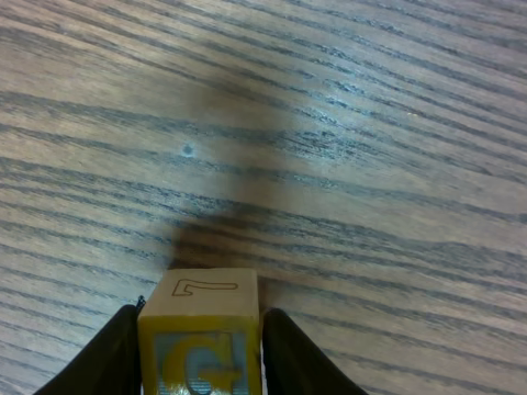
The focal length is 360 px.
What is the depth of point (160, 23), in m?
0.103
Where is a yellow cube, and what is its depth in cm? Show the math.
Location: (199, 316)
Endpoints: (138, 331), (259, 331)
Apparent span = 259 - 138 = 121 px
Actual span ≈ 2.7 cm
Depth = focal length * actual span / apparent span = 360 * 2.7 / 121 = 8.0 cm
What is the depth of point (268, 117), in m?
0.104
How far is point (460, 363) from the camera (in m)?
0.110
